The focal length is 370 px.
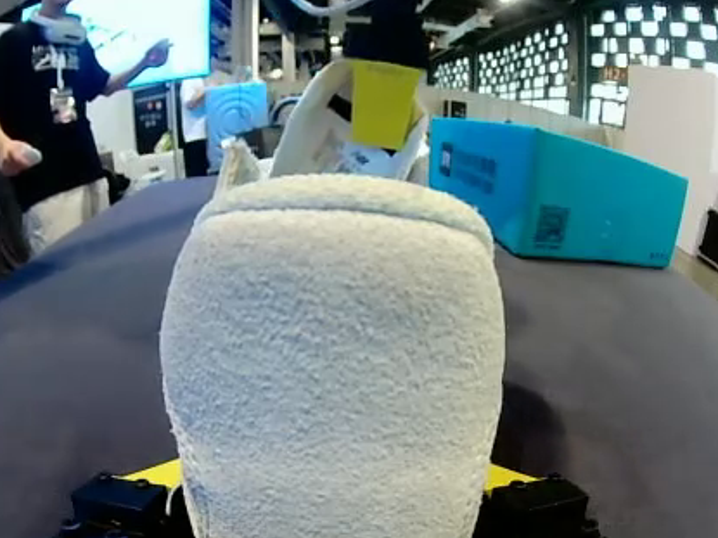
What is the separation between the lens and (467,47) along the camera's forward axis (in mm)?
6690

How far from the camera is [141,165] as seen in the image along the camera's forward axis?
3697mm

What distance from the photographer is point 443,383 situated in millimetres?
53

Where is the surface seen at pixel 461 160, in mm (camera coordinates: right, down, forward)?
(152, -166, 515)

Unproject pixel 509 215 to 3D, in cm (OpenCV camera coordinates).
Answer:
(16.8, -6.4, 38.2)

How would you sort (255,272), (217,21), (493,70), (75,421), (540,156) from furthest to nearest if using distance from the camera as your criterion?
1. (493,70)
2. (217,21)
3. (540,156)
4. (75,421)
5. (255,272)

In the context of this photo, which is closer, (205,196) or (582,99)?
(205,196)

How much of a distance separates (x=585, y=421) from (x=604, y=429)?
0.013 metres

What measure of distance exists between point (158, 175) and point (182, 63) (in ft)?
8.202

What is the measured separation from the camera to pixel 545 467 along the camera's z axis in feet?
0.434

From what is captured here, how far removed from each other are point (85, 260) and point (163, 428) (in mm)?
325

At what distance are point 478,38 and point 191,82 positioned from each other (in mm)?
6572

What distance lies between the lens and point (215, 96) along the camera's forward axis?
8.592 ft

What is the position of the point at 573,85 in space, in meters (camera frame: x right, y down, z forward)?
(3.826, -3.422, 5.101)

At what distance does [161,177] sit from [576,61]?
22.207 ft

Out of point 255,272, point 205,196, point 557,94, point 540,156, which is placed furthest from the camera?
point 557,94

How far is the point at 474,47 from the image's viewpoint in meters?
6.636

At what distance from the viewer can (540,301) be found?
0.920ft

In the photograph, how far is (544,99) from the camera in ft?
18.741

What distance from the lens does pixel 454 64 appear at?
6.765 m

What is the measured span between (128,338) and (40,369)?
2.88 inches

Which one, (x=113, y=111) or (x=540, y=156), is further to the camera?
(x=113, y=111)

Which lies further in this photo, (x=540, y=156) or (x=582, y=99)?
(x=582, y=99)
